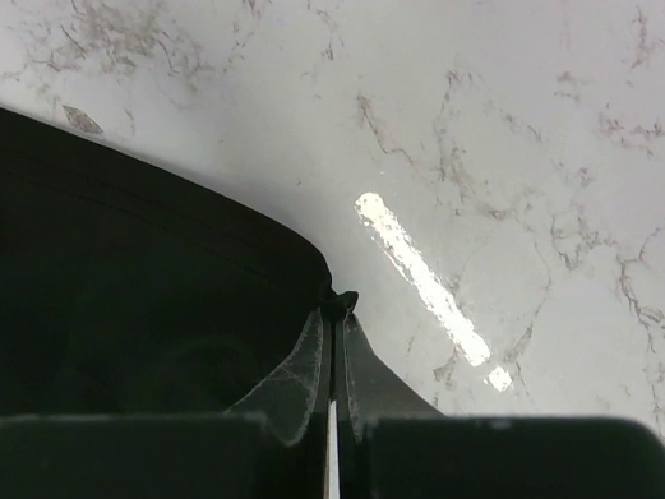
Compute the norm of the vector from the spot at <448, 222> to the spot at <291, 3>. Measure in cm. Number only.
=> 8.9
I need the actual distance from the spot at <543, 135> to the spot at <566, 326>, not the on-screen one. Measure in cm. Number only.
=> 7.1
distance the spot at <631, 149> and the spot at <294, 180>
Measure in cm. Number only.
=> 12.0
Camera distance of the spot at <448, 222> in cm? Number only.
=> 17.5
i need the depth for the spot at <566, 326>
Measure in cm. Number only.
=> 18.4
